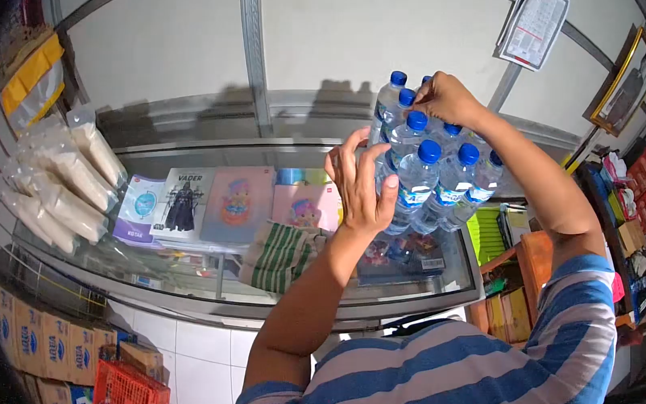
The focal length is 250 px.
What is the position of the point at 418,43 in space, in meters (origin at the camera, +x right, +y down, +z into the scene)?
(0.474, -0.810, 1.009)

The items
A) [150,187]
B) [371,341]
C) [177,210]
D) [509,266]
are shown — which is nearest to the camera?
[371,341]

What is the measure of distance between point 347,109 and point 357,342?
40.17 inches

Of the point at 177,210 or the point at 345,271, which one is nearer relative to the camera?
the point at 345,271

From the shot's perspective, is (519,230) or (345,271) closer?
(345,271)

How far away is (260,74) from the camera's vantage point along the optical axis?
0.982 metres

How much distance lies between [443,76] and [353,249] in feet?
0.959

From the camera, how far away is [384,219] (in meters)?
0.313

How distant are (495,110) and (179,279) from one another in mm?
2073

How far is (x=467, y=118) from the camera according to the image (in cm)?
28.0

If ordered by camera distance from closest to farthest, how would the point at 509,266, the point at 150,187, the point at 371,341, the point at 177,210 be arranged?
the point at 371,341, the point at 177,210, the point at 150,187, the point at 509,266

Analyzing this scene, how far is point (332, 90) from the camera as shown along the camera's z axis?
1.059 metres

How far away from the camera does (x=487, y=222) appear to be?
1380 millimetres

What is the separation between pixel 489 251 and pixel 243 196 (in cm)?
140.1

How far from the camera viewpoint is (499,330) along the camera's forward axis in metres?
0.975

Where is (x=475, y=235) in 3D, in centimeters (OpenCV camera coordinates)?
(94.4, 22.3, 132.5)

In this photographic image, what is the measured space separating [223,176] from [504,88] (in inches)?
52.24

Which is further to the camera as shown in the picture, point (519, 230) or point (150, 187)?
point (519, 230)

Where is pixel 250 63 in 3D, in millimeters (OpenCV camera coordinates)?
(-333, -596, 931)

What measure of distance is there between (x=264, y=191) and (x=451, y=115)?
45.7 centimetres

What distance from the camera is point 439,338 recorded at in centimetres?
27.2

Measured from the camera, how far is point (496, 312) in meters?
1.030

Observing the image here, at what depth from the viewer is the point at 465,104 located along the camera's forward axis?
280 mm
